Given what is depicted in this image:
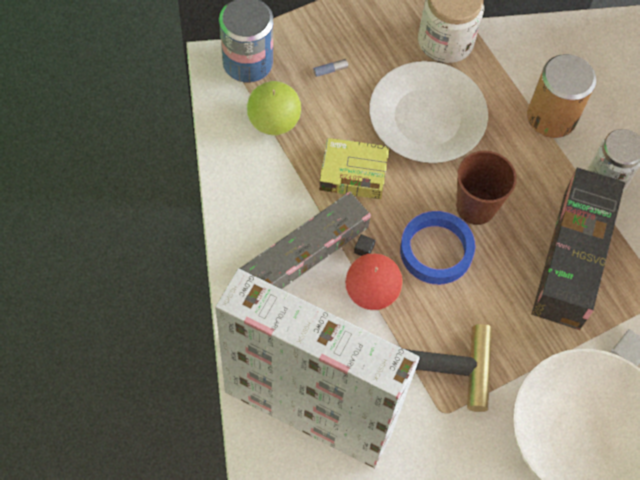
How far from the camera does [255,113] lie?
1.545 metres

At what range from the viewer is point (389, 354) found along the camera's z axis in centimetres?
115.4

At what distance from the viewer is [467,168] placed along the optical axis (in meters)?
1.510

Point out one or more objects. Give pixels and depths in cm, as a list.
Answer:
- box [578,249]: 145.5 cm

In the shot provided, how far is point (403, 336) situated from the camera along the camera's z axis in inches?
57.84

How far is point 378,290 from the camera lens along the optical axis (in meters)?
1.429

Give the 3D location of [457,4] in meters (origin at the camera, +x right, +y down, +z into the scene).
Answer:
(0.193, -0.331, 1.575)

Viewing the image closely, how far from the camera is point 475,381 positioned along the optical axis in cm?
142.0

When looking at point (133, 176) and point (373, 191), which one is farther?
point (133, 176)

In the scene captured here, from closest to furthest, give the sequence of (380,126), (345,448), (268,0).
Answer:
1. (345,448)
2. (380,126)
3. (268,0)

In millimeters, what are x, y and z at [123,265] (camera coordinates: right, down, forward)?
(-439, 57, 2504)

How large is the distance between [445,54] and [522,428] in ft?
1.851

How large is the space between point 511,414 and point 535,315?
5.53 inches

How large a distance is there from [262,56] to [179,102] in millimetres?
1147

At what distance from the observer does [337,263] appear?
4.969 feet

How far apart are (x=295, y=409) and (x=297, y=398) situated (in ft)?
0.149

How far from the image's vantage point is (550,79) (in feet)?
4.994

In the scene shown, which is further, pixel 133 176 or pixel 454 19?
pixel 133 176
